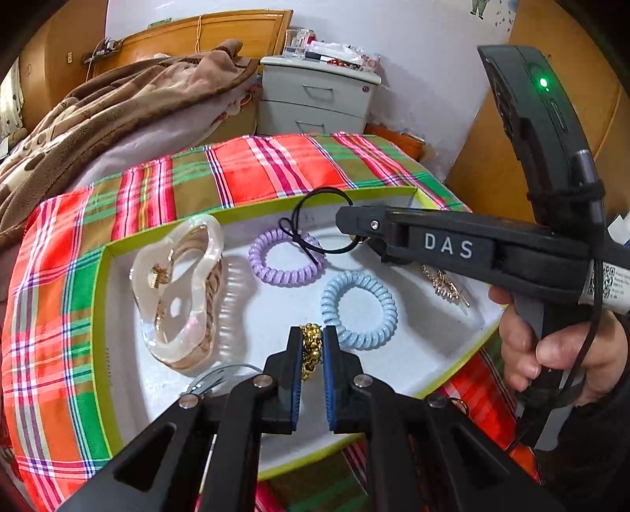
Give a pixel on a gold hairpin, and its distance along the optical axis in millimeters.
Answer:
(445, 286), 182 millimeters

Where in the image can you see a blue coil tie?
(358, 311)

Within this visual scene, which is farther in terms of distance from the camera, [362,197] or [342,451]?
[362,197]

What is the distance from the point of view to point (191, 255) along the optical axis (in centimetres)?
15.8

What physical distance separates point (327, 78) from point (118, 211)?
29.29 inches

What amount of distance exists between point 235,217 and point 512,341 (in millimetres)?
184

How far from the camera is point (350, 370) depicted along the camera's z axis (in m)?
0.086

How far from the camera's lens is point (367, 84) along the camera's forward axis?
1.955 ft

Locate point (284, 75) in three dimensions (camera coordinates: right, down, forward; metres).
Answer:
(-0.087, -0.639, 0.600)

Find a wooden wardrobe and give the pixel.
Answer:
(489, 157)

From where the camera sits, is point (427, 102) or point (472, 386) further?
point (427, 102)

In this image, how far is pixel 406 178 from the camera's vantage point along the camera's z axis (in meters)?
0.285

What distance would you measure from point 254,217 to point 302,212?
3.8cm

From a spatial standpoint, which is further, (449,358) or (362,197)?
(362,197)

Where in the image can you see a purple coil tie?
(286,262)

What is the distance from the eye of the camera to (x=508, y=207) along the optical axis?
687 millimetres

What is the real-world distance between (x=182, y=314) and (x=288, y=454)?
0.338 ft

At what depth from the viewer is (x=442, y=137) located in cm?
103.4

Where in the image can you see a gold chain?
(311, 347)

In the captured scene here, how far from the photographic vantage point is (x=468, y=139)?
0.966m

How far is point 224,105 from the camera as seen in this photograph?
0.542 meters

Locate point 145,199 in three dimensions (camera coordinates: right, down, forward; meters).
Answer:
(-0.160, -0.069, 0.186)
